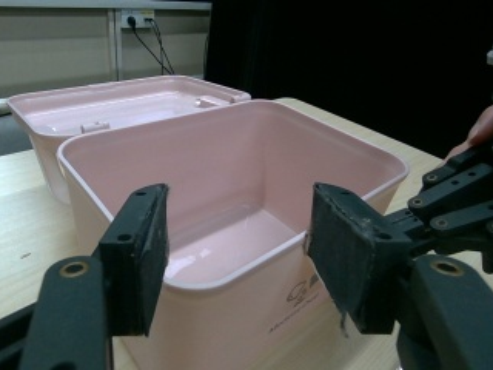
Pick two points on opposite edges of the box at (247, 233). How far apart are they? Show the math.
Actual size ≈ 20.3 cm
Endpoints: (222, 108), (270, 346)
Size in pixels = sqrt((270 - 222)^2 + (346 - 108)^2) = 243 px
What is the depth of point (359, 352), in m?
0.259
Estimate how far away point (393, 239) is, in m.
0.071
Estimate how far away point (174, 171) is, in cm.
31.2
